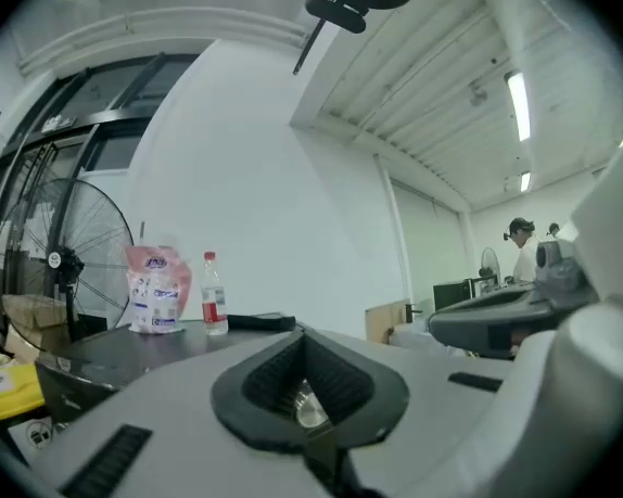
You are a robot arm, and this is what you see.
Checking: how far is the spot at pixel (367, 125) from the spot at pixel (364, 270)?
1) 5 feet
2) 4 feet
1
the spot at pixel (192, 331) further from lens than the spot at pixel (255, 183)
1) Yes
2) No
2
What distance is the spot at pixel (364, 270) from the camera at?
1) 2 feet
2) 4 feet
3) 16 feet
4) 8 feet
2
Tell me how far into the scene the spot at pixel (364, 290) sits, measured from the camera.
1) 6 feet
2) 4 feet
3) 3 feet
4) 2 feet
2
